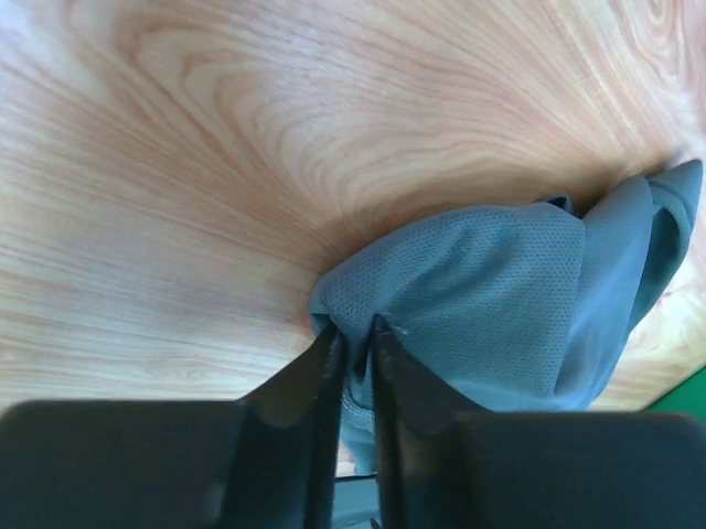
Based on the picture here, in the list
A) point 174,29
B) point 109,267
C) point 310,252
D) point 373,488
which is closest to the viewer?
point 174,29

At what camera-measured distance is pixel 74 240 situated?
9.7 cm

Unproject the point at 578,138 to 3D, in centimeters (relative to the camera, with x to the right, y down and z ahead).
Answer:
(7.5, -4.4, 14.6)

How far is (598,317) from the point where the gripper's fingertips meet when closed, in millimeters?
102

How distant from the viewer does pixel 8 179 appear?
84mm

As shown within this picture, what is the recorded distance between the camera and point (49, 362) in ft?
0.381

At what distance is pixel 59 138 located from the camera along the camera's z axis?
0.083 meters

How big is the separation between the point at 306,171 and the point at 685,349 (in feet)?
1.558

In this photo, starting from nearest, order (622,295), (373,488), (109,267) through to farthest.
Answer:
(109,267)
(622,295)
(373,488)

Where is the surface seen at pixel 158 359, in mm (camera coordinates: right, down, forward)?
(-63, 29, 133)

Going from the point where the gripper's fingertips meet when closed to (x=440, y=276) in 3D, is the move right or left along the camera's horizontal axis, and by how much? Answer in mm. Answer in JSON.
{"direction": "right", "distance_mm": 26}

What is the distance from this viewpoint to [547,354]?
0.146m

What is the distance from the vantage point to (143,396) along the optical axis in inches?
5.54

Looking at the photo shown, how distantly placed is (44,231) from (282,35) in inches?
2.62

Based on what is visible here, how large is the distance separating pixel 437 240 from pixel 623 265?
8.5cm

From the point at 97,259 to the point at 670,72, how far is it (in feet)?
0.602

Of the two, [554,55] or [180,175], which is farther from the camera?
[554,55]

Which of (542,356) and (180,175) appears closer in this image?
(180,175)

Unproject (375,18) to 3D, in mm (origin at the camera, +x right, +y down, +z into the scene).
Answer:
(3, -54, 92)

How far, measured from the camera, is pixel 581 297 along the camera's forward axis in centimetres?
15.5

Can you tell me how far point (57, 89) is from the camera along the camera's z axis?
77mm

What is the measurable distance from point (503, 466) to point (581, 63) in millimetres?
132

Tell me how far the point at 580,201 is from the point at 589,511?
0.167 metres

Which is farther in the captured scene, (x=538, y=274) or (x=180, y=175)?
(x=538, y=274)

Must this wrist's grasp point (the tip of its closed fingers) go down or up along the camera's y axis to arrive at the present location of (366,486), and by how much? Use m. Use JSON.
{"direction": "down", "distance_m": 0.126}

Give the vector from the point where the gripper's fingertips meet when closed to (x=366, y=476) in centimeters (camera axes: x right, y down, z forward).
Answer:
(0.5, 11.3, 12.4)

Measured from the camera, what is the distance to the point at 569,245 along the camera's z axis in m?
0.138
